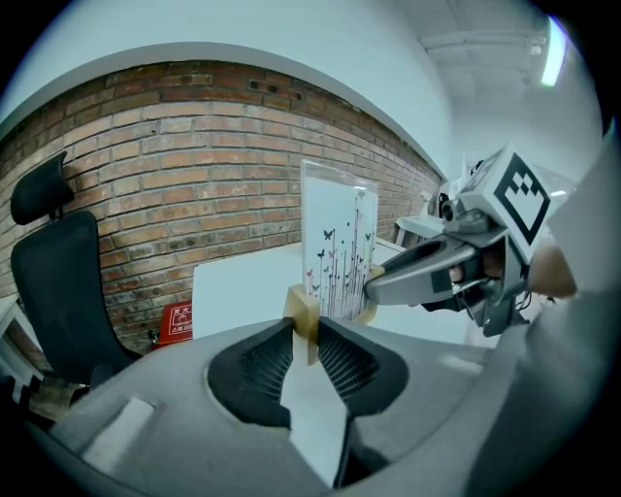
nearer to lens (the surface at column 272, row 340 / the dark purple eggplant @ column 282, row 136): No dark purple eggplant in this image.
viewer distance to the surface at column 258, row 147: 47 cm.
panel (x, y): column 336, row 255
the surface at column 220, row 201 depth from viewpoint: 47 cm.
